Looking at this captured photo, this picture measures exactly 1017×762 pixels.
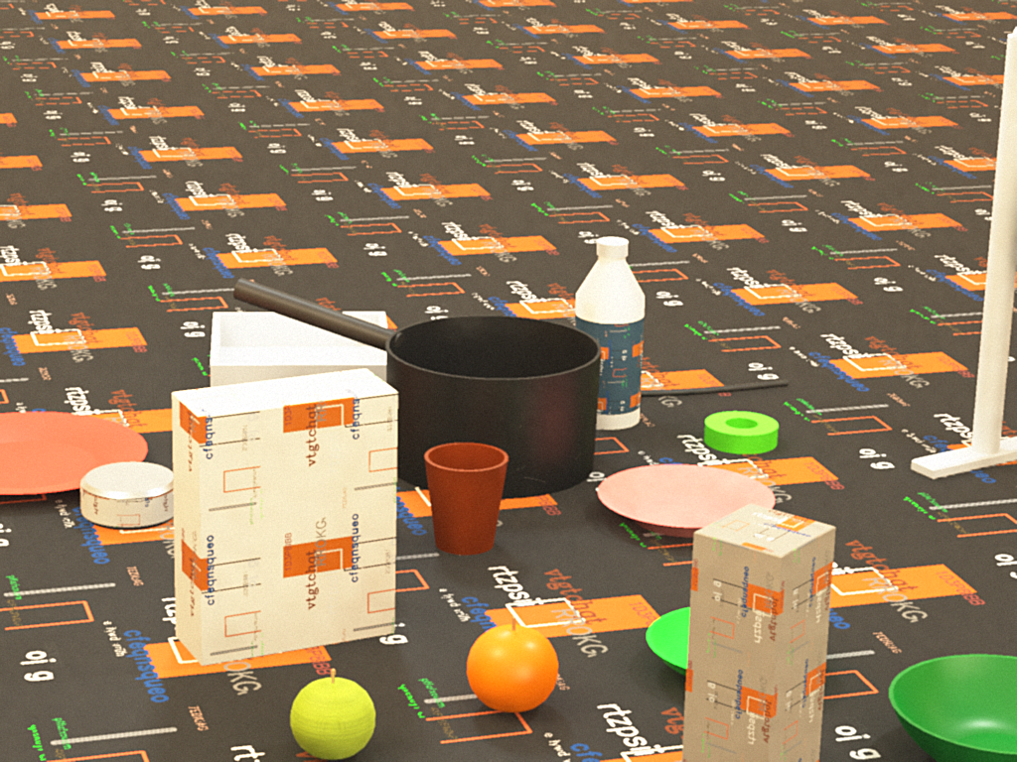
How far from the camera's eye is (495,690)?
185.2 cm

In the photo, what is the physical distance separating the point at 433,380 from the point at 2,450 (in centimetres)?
42.2

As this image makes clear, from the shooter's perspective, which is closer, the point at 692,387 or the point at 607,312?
the point at 607,312

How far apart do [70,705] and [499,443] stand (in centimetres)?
54.8

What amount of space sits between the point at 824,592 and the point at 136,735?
19.87 inches

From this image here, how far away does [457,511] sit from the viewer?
7.062ft

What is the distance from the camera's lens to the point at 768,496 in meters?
2.266

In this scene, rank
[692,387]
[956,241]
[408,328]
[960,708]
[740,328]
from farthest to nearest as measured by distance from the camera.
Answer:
1. [956,241]
2. [740,328]
3. [692,387]
4. [408,328]
5. [960,708]

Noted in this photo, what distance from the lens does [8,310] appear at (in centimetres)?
281.7

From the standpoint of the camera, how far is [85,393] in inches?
100.45

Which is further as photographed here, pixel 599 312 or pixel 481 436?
pixel 599 312

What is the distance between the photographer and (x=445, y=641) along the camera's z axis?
1.999 m

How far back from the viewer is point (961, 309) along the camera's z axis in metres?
2.920

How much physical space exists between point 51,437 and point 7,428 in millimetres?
44

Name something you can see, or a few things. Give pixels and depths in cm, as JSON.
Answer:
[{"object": "box", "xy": [284, 514], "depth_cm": 193.5}, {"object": "cup", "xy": [465, 495], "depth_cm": 214.5}]

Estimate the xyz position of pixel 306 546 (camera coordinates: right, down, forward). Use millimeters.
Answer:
(-155, 127, 1951)

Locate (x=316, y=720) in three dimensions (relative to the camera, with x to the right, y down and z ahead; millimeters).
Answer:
(-134, 237, 1771)

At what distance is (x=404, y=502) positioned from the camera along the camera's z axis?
228.5 cm
